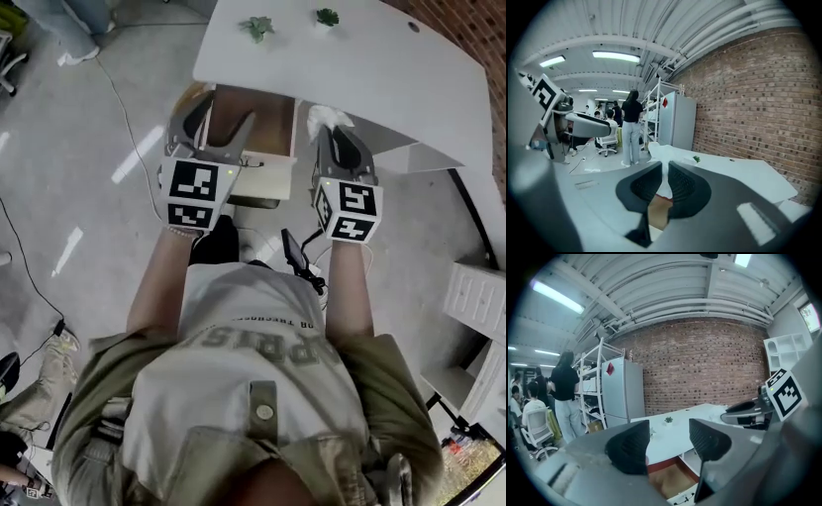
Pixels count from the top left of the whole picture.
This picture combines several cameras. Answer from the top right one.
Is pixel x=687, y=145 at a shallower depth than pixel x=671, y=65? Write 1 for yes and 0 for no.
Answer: 1
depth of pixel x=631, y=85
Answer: About 3.90m from the camera.
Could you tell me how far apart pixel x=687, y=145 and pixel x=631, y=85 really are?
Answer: About 4.46m apart.
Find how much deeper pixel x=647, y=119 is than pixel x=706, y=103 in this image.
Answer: My estimate is 1.17m.
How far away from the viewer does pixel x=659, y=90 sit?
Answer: 1.56m or so.
